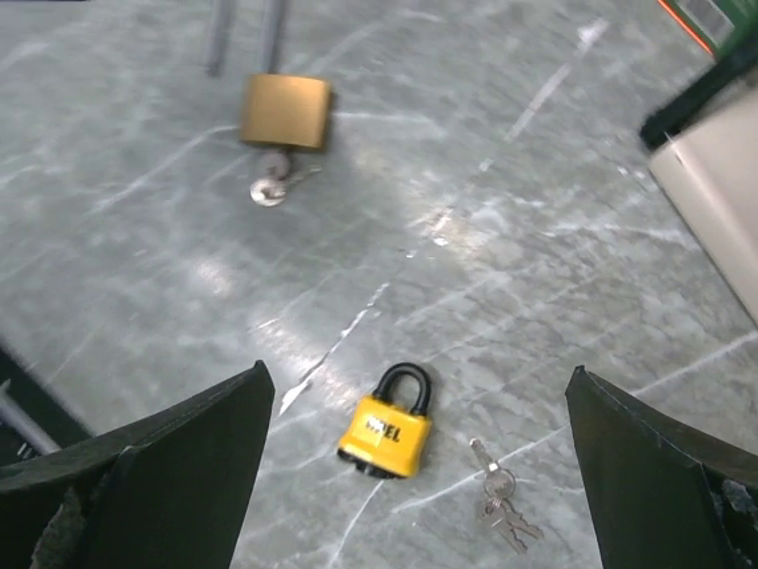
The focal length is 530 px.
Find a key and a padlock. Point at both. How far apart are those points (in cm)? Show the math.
Key: pixel (498, 479), depth ≈ 32.4 cm
Padlock: pixel (382, 440), depth ≈ 30.6 cm
Gap in the image plane ≈ 7.5 cm
Depth gap = 32.4 − 30.6 = 1.8 cm
Straight-line distance = √(gap in the image plane² + depth gap²) = √(7.5² + 1.8²) = 7.7 cm
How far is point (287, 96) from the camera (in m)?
0.334
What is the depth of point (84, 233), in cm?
36.7
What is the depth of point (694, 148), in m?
0.291
